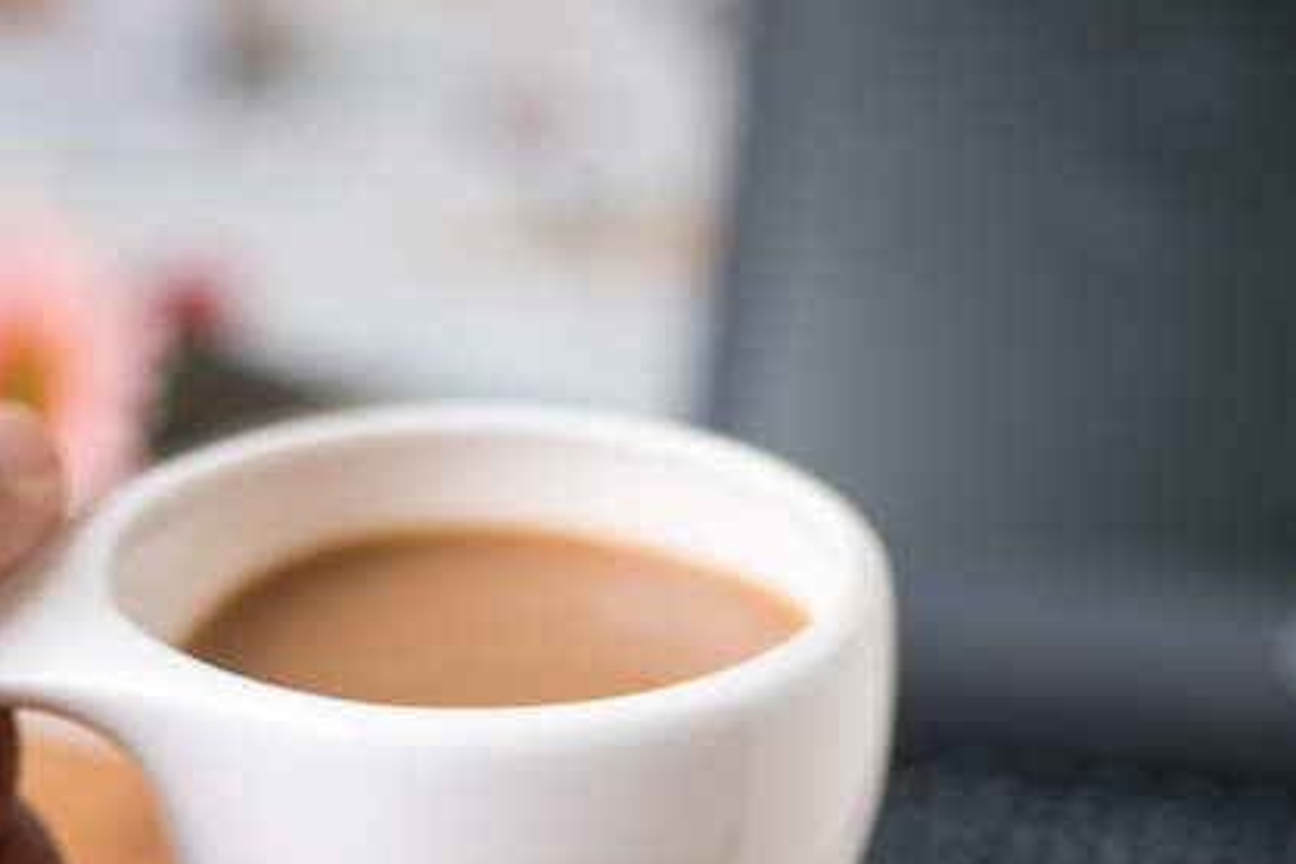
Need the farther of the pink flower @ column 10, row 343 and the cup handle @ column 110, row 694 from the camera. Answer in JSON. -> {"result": "pink flower"}
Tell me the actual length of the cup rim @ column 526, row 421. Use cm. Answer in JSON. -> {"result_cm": 9.1}
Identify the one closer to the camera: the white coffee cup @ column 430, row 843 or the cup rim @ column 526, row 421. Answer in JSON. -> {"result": "white coffee cup"}
